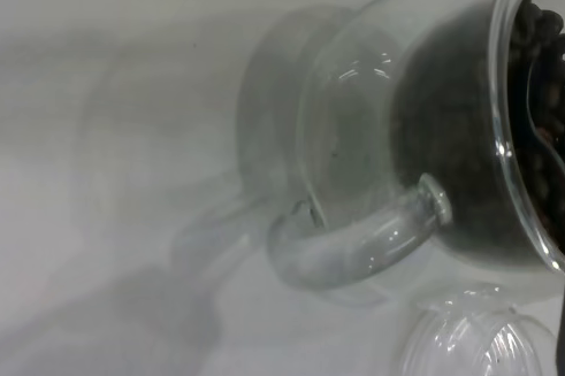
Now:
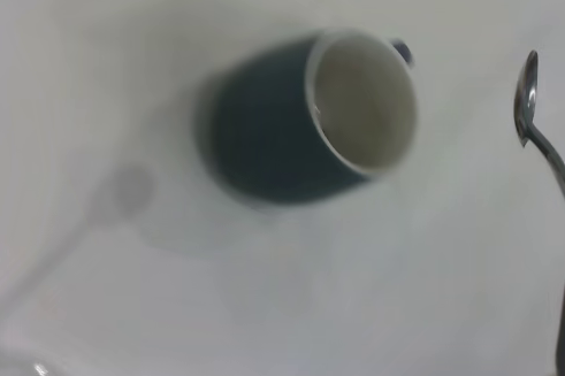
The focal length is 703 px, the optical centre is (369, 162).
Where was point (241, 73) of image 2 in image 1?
out of view
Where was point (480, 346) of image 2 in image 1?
out of view
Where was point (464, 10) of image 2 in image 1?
out of view
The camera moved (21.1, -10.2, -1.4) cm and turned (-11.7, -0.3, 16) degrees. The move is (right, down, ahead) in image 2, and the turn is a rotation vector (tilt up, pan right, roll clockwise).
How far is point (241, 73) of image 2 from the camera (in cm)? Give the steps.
Match in image 1: out of view, so can't triangulate
Depth ≈ 38.1 cm
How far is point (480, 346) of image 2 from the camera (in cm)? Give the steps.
Match in image 1: out of view, so can't triangulate
Depth ≈ 53.0 cm
